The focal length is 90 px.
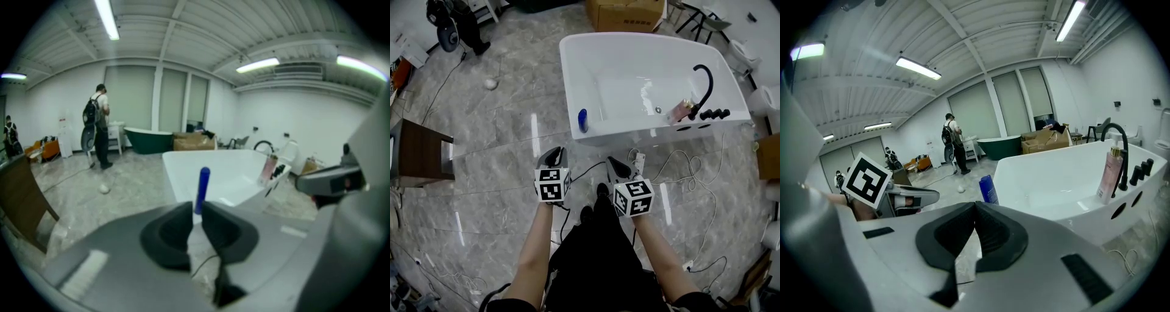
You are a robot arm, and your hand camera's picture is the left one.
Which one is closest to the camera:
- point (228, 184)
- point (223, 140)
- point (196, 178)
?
point (196, 178)

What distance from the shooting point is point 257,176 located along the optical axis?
1287 mm

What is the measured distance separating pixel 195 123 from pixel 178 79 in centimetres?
165.2

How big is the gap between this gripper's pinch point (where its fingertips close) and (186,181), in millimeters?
927

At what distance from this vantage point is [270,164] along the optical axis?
452mm

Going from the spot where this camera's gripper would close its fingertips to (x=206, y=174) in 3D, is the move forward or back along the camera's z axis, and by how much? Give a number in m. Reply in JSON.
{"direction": "forward", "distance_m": 0.139}

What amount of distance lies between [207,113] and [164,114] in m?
1.545

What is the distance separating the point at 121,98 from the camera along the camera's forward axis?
197.7 cm

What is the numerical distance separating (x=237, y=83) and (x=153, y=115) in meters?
3.594

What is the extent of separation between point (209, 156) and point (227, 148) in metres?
1.456

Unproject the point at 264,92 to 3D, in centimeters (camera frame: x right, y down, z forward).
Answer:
(253.2, -235.9, 251.1)

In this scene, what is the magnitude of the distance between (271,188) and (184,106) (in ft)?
10.198

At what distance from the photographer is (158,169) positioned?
1.645 metres

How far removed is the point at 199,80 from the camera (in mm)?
2803

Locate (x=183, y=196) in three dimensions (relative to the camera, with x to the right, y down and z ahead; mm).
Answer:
(-55, 183, 393)

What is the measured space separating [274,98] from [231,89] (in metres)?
1.745

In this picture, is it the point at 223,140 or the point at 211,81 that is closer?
the point at 211,81

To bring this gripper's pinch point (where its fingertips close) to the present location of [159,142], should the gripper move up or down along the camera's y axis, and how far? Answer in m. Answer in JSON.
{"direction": "up", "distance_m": 0.413}

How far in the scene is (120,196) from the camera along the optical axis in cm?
89.9

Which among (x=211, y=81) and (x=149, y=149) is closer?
(x=149, y=149)

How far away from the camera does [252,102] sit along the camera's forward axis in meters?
3.014

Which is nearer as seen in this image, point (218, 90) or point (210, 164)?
point (210, 164)

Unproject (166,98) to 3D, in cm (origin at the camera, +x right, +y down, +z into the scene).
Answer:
(-89.9, -185.0, 259.1)

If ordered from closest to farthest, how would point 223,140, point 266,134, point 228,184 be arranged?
point 228,184 < point 266,134 < point 223,140

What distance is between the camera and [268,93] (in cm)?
238.2

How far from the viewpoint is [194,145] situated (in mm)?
1777

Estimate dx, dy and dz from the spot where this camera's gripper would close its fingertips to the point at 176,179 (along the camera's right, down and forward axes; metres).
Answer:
(-0.112, 0.079, 0.395)
